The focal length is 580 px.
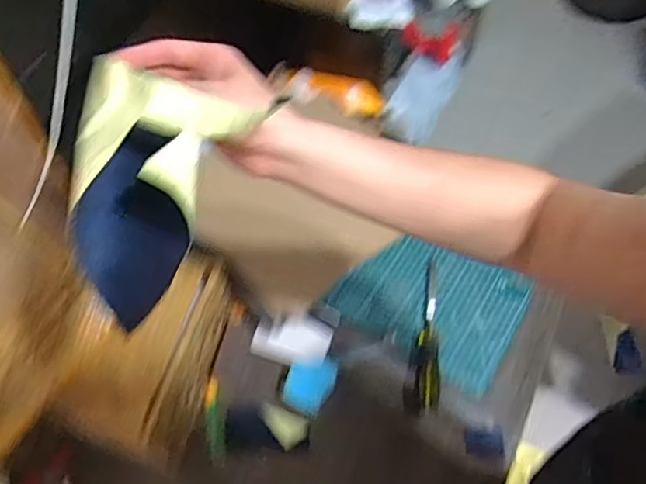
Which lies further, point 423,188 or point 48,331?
point 48,331

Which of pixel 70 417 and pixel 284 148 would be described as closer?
pixel 284 148

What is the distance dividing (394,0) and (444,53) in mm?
479

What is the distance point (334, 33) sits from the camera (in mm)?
1364

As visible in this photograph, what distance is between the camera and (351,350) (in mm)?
855

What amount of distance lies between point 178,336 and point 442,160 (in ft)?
1.37

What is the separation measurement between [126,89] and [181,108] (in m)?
0.04

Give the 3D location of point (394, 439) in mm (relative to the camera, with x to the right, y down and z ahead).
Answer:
(96, 268, 793)

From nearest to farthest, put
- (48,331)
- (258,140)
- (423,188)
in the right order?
1. (258,140)
2. (423,188)
3. (48,331)

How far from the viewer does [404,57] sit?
149.6 centimetres

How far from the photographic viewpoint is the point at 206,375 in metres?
0.81

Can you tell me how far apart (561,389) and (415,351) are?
880 mm

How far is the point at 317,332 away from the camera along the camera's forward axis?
34.71 inches

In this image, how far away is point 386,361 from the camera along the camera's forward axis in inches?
33.74

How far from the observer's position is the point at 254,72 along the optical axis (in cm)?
42.7

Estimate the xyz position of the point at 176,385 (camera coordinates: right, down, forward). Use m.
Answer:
(-0.184, 0.180, 0.718)

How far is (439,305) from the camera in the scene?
91.0 cm

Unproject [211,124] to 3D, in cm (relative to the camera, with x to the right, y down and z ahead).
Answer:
(-6.8, -7.1, 34.7)

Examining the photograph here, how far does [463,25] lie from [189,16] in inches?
29.18

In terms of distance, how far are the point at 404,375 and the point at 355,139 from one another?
498mm

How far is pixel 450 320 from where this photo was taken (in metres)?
0.90

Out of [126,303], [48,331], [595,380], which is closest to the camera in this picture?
[126,303]

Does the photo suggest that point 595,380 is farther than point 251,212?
Yes
